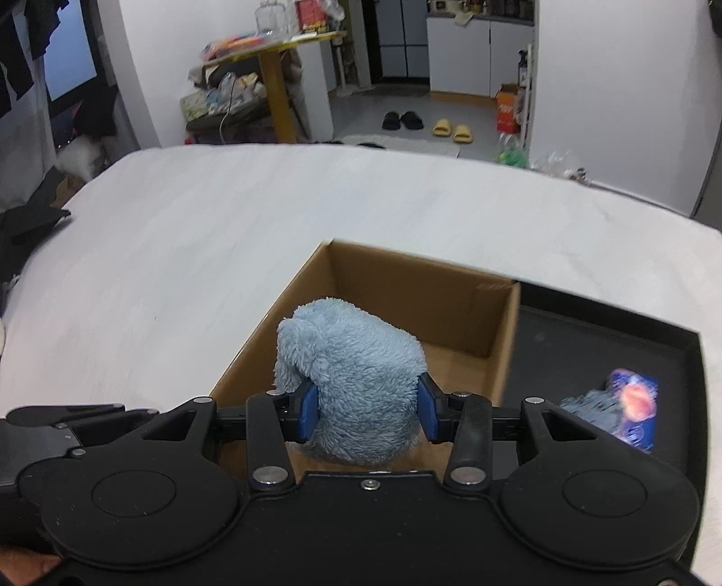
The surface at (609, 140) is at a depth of 102 cm.
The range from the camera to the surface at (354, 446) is 12 cm.
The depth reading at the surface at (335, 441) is 13 cm.
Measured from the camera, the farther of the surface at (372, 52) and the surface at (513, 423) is the surface at (372, 52).
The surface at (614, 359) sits 26 cm from the camera.
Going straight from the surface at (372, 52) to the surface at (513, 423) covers 331 cm.
